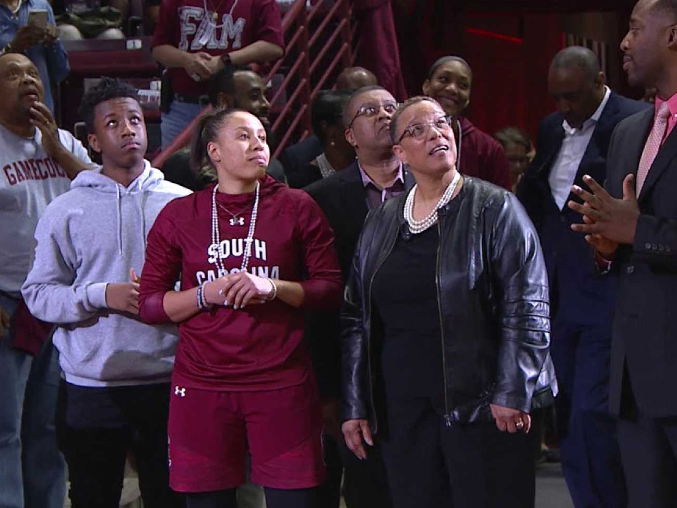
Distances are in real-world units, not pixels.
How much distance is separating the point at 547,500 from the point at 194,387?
2841 millimetres

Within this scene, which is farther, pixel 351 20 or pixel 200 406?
pixel 351 20

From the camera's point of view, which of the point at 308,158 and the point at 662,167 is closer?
the point at 662,167

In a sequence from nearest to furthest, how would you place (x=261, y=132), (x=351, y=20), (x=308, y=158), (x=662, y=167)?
(x=662, y=167) < (x=261, y=132) < (x=308, y=158) < (x=351, y=20)

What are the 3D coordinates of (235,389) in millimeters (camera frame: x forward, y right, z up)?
(4013, -325, -429)

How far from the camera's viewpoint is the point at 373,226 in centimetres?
414

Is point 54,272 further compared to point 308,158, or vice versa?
point 308,158

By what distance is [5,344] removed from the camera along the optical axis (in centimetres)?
491

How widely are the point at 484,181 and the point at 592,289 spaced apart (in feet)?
4.26

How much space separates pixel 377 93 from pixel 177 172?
3.45 ft

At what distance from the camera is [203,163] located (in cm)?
459

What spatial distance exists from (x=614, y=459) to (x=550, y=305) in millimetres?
714

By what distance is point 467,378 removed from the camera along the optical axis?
3854 millimetres

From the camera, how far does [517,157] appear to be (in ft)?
27.7

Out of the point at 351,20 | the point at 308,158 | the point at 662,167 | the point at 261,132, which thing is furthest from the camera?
the point at 351,20

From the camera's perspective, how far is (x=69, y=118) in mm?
8522

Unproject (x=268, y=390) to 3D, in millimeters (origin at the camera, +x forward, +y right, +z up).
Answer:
(4011, -221, -430)

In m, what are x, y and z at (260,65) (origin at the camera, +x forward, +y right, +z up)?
(6.74, -0.41, 1.00)

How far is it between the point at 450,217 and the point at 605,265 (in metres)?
0.51

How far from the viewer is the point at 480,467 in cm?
386

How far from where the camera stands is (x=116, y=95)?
4.76 metres

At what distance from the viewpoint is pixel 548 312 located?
12.7 ft

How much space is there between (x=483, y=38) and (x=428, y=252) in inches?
328
